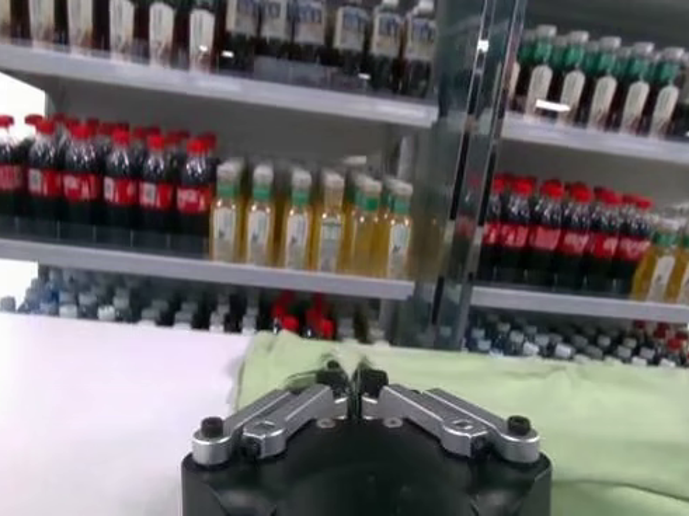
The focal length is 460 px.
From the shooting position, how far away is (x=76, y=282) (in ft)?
3.676

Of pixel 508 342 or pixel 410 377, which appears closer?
pixel 410 377

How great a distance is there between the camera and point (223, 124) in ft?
3.906

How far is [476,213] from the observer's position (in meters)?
0.868

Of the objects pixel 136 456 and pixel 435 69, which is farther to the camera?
pixel 435 69

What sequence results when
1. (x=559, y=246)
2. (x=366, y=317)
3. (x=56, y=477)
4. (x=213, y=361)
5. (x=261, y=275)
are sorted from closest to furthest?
(x=56, y=477), (x=213, y=361), (x=261, y=275), (x=559, y=246), (x=366, y=317)

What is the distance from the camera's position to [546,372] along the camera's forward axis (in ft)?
1.381

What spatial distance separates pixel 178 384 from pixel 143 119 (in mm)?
1038

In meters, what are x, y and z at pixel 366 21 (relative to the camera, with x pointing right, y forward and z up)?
(0.043, 0.928, 0.470)

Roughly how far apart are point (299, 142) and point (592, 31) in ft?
2.740

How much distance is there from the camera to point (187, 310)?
1064 mm

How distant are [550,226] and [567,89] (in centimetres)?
29.2

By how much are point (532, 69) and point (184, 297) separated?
0.948 meters

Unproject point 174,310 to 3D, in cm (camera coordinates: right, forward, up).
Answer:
(-40.4, 107.7, -12.5)

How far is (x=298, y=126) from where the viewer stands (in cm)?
122.0

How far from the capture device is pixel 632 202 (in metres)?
1.102

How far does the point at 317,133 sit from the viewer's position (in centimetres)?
123.4

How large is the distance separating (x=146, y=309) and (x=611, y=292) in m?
1.070

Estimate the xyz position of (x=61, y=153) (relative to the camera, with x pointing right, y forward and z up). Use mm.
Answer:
(-547, 864, 201)

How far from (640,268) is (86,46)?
1279 mm

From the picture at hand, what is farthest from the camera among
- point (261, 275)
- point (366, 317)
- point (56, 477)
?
point (366, 317)

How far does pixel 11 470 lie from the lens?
0.219 m

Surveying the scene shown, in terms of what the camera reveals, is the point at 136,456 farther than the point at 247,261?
No
